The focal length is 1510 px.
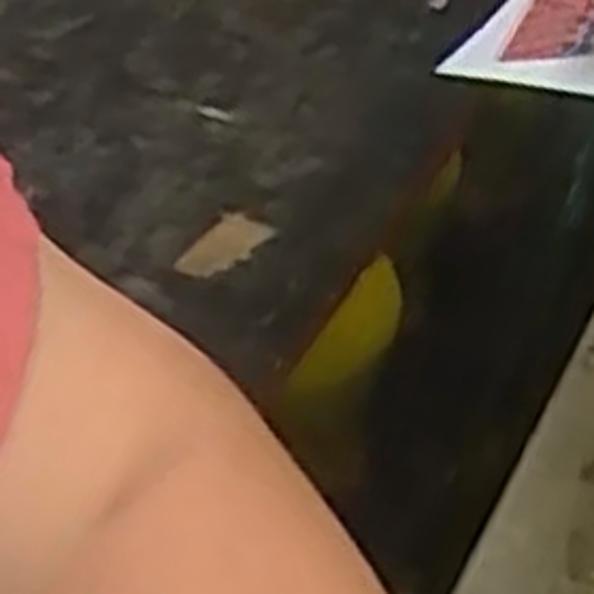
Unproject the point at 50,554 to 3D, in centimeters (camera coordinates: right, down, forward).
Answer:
(-4.8, 5.0, 30.0)

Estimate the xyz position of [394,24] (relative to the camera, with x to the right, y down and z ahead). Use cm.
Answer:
(5.2, -14.4, 78.9)

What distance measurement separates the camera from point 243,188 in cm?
71.4

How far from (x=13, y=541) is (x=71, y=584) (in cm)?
1.5

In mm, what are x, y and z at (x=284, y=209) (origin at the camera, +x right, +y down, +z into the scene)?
(-6, -41, 702)

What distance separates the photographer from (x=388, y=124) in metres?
0.724

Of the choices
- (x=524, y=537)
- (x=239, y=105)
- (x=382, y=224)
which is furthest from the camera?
(x=239, y=105)

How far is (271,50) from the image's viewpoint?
0.776 metres

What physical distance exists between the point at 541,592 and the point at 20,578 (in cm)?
20.8

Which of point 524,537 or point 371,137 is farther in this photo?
point 371,137

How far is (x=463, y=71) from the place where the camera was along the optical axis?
33.7 cm

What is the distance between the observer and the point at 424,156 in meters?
0.708

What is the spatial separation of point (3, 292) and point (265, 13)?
536 mm

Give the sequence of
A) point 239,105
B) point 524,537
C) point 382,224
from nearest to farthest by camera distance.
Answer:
point 524,537, point 382,224, point 239,105

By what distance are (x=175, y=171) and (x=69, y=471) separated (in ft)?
1.415

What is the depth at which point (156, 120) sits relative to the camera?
2.480ft

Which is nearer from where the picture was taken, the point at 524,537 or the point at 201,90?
the point at 524,537

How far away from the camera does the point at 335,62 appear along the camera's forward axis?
756 millimetres

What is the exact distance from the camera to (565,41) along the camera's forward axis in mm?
335

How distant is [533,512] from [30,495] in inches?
8.42

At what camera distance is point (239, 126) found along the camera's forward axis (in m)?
0.742

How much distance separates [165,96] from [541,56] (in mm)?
457

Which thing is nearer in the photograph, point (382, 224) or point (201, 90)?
point (382, 224)
